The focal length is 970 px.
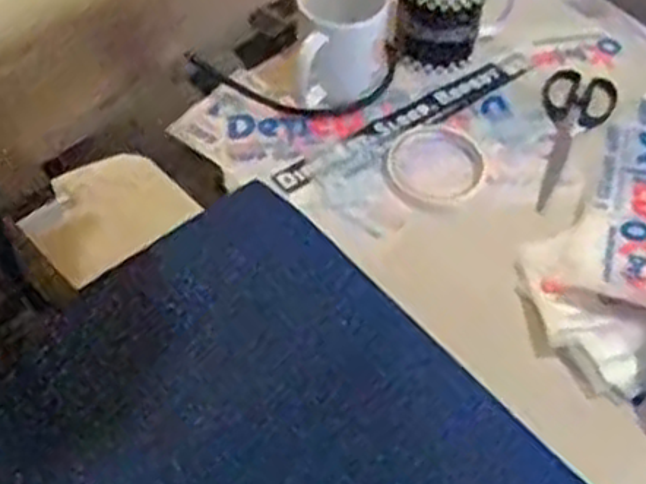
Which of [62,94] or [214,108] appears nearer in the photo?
[62,94]

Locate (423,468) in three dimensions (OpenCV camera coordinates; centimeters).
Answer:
(6.4, 14.5, 61.8)

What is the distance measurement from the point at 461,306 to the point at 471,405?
0.167m

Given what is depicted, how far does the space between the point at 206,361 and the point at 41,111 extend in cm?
27.9

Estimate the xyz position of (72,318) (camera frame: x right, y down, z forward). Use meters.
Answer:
(-0.181, 0.055, 0.689)

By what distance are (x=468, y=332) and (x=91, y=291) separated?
0.296 meters

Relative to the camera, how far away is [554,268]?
0.782 m

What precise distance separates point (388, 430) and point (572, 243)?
0.261m

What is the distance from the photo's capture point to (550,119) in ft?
2.958

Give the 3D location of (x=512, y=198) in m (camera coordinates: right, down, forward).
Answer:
(0.161, -0.037, 0.839)

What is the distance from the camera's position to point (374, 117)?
885 millimetres

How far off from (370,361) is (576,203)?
11.17 inches

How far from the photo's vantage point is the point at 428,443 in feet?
2.031

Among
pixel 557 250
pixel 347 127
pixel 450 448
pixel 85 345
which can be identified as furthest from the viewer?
pixel 347 127

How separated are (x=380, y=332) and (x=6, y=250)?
0.275 m

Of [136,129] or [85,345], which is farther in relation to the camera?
[136,129]

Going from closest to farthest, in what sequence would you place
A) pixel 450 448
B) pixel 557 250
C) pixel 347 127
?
pixel 450 448
pixel 557 250
pixel 347 127

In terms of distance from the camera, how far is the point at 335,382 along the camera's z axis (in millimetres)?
645

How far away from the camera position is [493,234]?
818 mm

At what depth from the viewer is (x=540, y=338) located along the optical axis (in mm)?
753

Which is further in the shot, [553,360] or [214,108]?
[214,108]

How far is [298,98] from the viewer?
2.882 feet

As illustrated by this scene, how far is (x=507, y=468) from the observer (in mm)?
596
